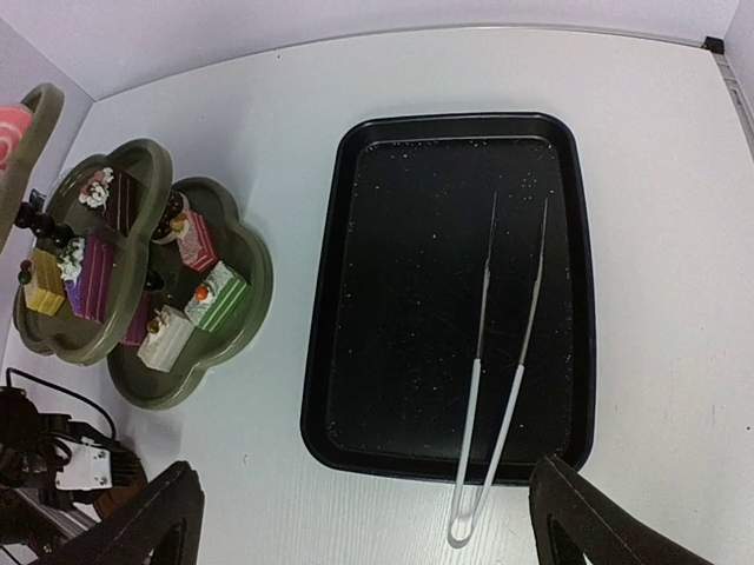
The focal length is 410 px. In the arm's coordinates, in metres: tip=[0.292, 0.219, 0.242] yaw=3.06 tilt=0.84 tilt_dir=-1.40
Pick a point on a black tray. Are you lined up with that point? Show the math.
Black tray: pixel (417, 181)
Spot straight below the gripper: (447, 440)
Error right in the picture ≈ -0.012 m
Error up in the picture ≈ 0.246 m
Picture right, in the arm's axes = (cos(yaw), sin(yaw)) = (cos(3.06), sin(3.06)) = (-0.997, 0.082)
Picture up, in the arm's axes = (-sin(yaw), cos(yaw)) = (-0.082, -0.997)
Move = error right × picture right + error up × picture up = -0.012 × (-0.997, 0.082) + 0.246 × (-0.082, -0.997) = (-0.008, -0.246) m
Target = tip + move = (0.292, 0.219) + (-0.008, -0.246) = (0.284, -0.027) m
Distance to move = √((-0.008)² + (-0.246)²) = 0.246 m
Lined up (within 0.02 m)? 0.246 ≥ 0.02, so no
